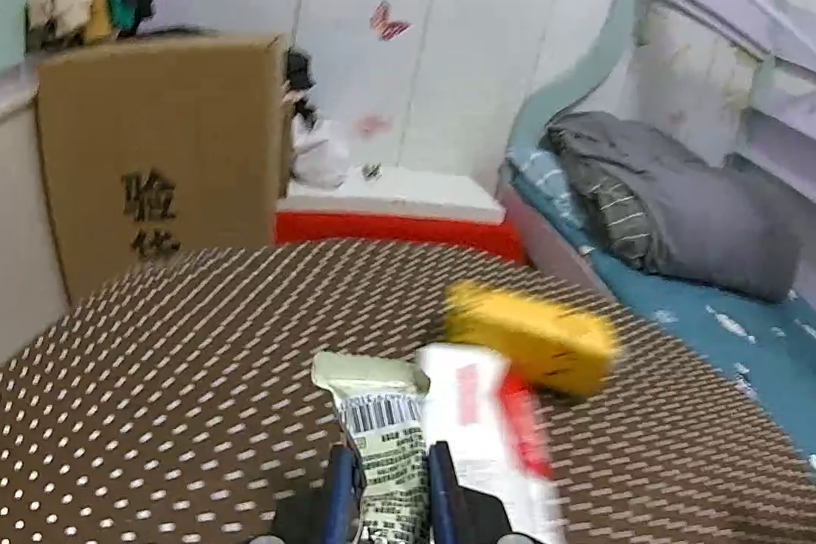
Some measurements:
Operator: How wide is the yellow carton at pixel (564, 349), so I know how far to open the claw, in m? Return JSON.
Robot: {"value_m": 0.041}
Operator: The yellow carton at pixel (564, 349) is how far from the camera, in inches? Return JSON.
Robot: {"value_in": 9.0}
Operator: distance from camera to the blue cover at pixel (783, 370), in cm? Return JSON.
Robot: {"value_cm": 87.4}
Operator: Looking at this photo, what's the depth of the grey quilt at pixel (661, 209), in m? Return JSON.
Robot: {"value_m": 1.025}
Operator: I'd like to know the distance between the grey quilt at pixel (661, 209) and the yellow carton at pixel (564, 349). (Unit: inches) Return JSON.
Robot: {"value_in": 42.1}
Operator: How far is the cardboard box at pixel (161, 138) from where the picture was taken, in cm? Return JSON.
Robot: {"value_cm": 67.3}
